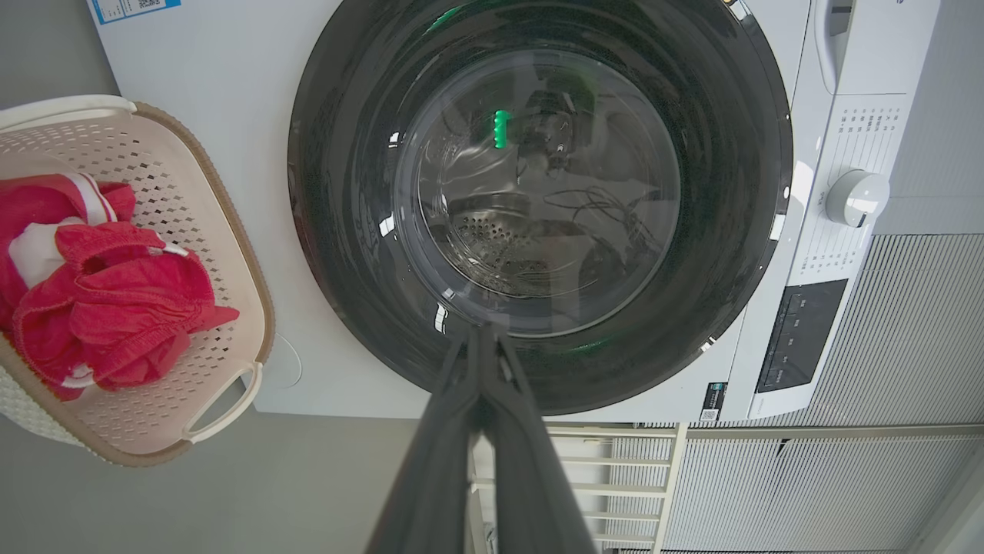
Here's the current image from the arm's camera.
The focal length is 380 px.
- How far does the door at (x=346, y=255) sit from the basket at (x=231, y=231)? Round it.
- about 14 centimetres
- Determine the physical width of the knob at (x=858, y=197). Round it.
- about 4 centimetres
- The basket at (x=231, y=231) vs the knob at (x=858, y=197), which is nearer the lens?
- the knob
